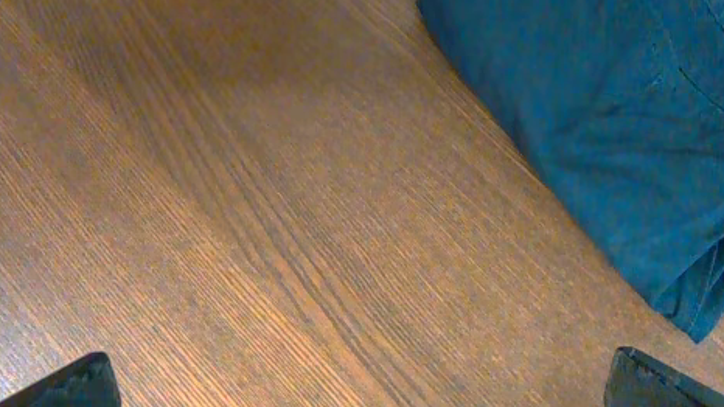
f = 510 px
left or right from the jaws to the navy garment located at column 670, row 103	right
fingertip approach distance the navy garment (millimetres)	244
